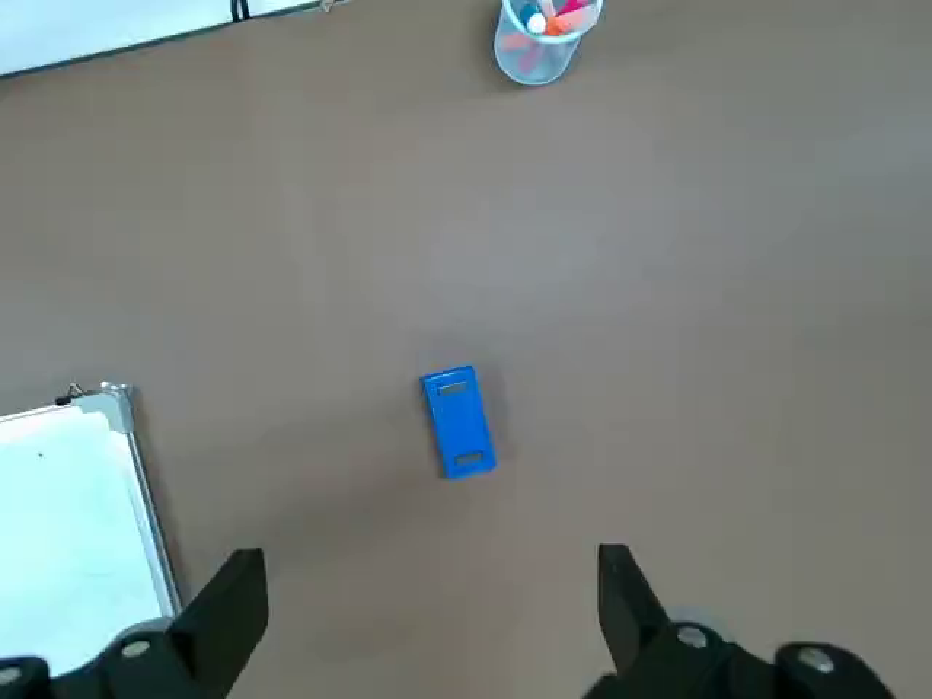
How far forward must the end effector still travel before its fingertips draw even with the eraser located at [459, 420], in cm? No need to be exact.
Around 40 cm
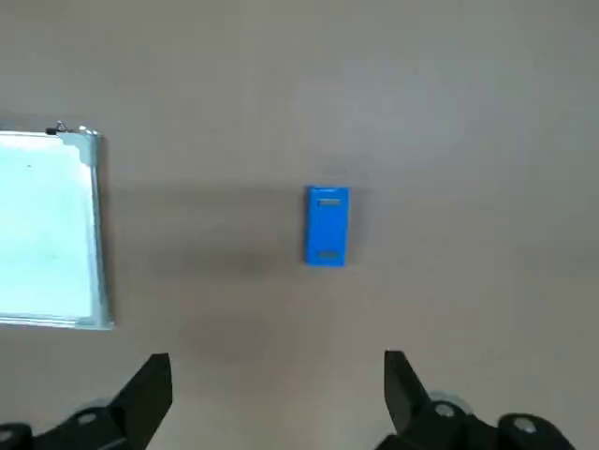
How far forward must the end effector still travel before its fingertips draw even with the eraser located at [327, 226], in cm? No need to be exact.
Around 33 cm
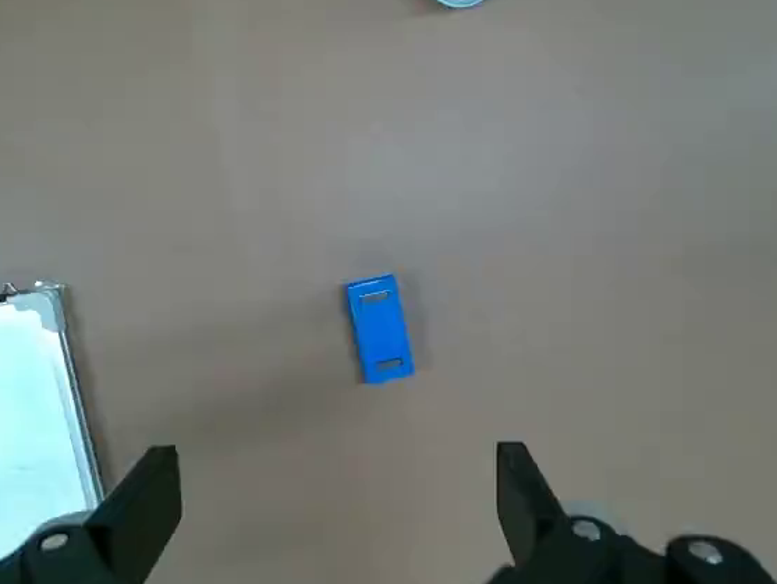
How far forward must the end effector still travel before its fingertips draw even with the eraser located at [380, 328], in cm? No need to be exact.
Around 40 cm
